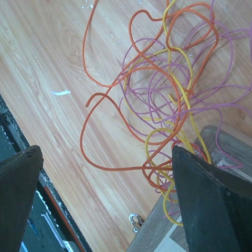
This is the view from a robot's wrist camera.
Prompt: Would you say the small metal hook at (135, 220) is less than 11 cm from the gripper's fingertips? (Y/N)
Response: N

